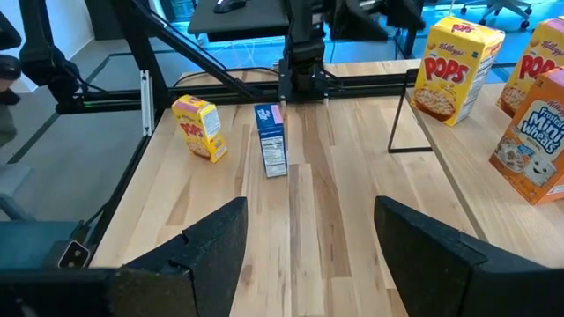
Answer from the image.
Operator: What distance is the yellow cereal box at <463, 42> from the robot's fingertips in inches?
Robot: 13.3 inches
Operator: In order to align with the orange box at <527, 158>, should the arm translate left or right?
Robot: Right
Operator: Please estimate the fingertips' distance from the blue cereal box at <267, 111>. I need it in inches.
Robot: 15.9 inches
Operator: Project the fingertip-to-orange box at <527, 158> vector onto the approach axis: how long is it in inches?
Robot: 7.3 inches
